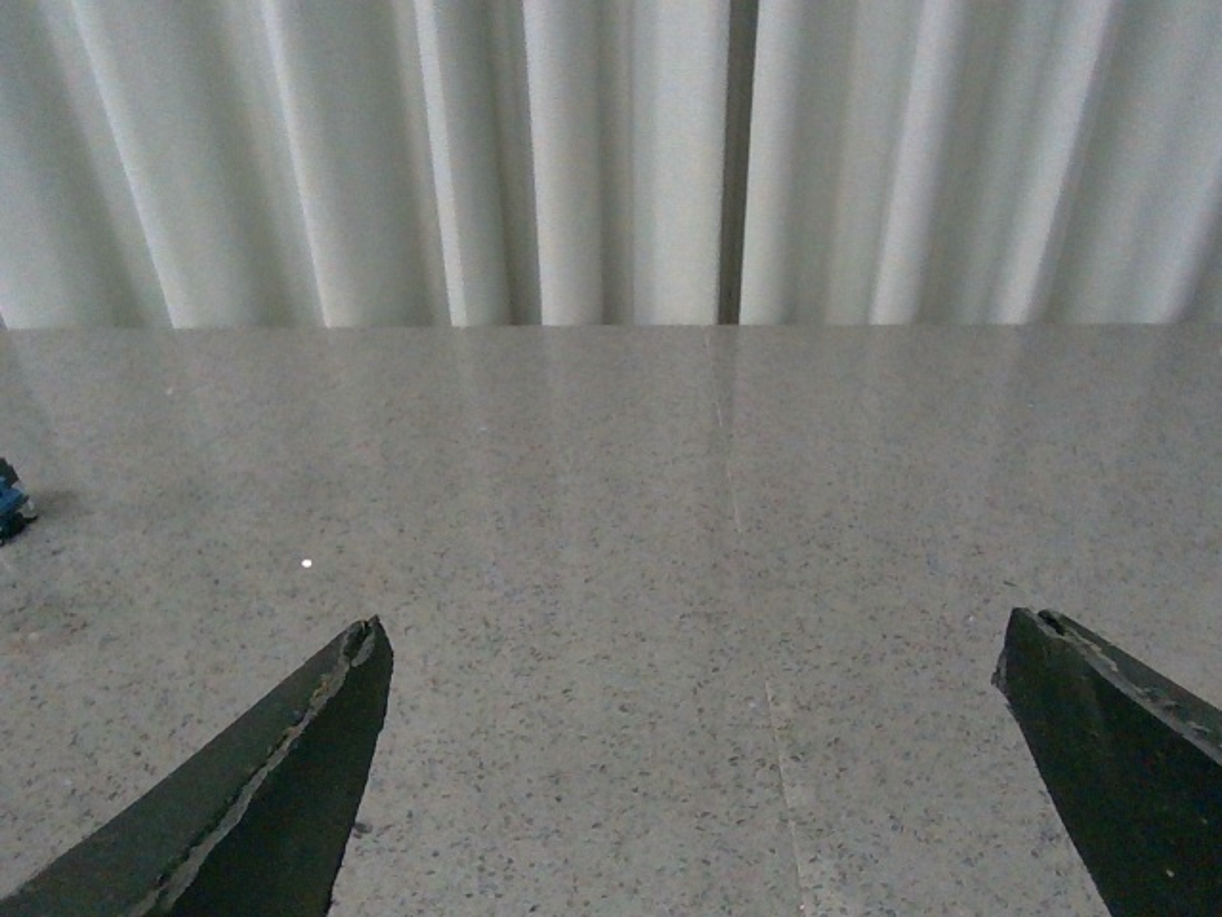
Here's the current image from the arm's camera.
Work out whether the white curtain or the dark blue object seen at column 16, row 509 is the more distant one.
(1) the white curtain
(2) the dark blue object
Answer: 1
